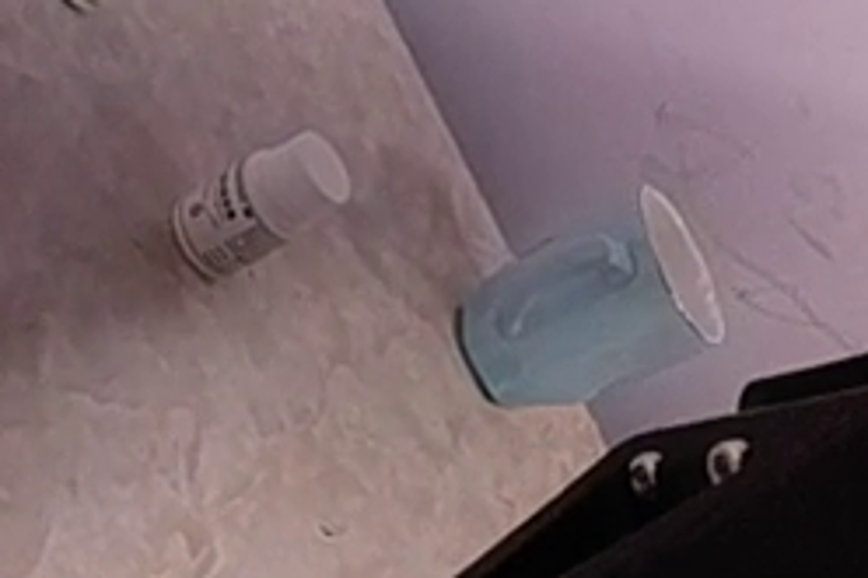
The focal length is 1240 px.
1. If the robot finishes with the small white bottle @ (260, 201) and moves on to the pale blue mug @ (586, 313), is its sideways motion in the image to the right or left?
Right.
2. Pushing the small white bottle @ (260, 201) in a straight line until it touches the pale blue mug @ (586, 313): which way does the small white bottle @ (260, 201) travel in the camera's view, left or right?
Right.
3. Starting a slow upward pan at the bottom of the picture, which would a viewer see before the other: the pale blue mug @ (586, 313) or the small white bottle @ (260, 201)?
The pale blue mug.
